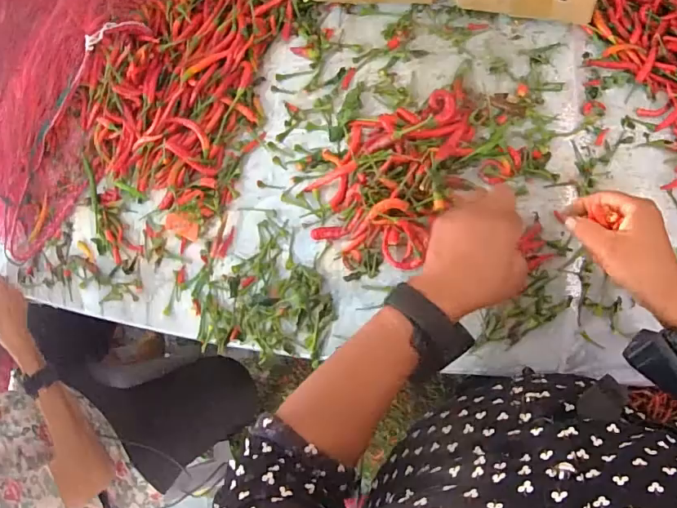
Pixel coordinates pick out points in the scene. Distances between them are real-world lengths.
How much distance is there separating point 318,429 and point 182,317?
0.952ft

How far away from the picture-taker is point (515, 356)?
0.467 metres

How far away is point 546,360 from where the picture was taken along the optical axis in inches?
17.97

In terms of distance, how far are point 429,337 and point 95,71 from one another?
0.554m

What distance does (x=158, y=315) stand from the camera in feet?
1.907

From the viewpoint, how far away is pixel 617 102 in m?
0.456

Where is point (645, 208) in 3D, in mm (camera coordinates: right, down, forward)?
(237, -34, 338)

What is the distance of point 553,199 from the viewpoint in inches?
18.12

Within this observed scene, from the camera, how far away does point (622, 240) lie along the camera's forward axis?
1.114 feet

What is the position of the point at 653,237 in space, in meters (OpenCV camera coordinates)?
(0.241, -0.010, 0.333)

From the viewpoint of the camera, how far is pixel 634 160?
0.447m

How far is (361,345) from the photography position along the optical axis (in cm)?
37.2

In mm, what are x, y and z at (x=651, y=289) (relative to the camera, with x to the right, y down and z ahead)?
(237, 31, 331)

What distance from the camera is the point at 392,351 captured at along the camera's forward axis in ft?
1.209

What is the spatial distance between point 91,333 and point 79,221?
502 millimetres

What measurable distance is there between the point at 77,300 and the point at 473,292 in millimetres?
523
